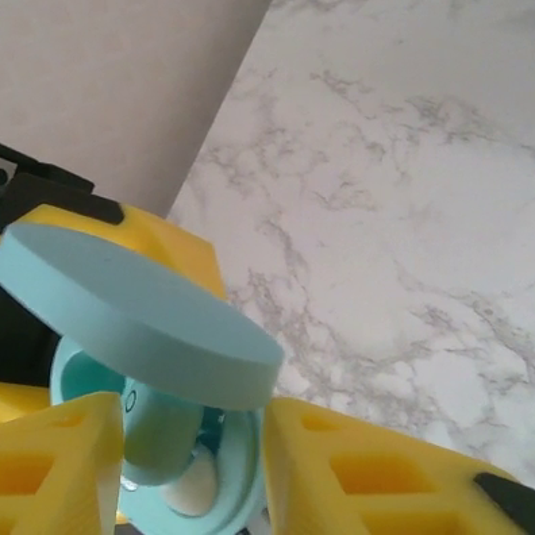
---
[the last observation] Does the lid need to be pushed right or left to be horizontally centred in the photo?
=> right
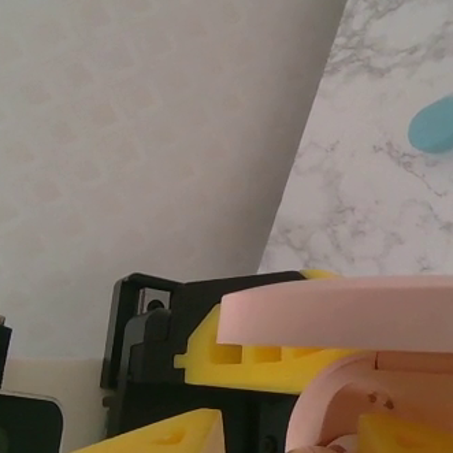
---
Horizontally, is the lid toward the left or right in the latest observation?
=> right
